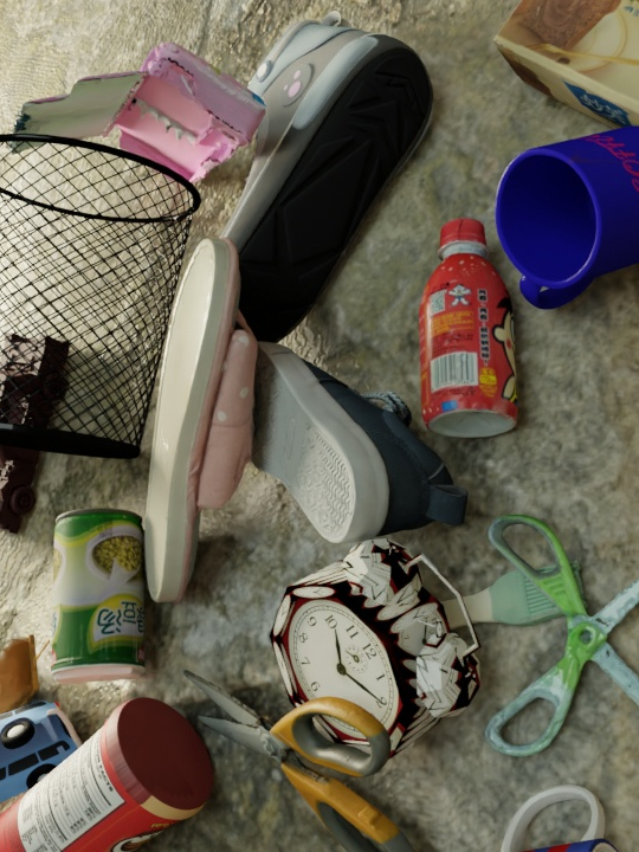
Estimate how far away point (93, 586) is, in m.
0.772
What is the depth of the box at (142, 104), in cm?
79.0
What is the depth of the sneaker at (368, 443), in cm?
71.3
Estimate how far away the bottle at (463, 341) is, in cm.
69.1
